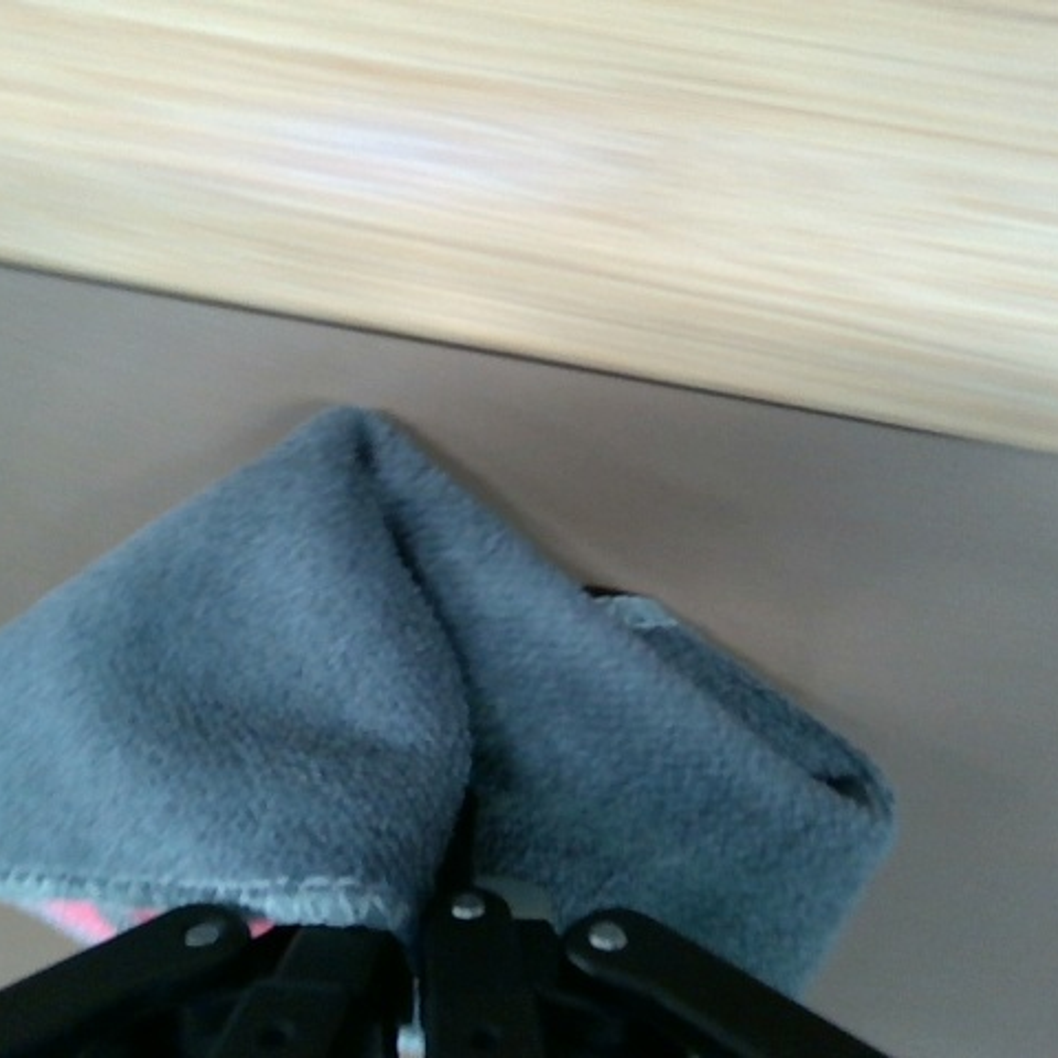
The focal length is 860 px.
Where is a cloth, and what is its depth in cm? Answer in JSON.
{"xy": [250, 715], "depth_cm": 12.6}
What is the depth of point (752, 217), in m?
0.117
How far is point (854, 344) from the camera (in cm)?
12.1
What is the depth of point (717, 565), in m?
0.144
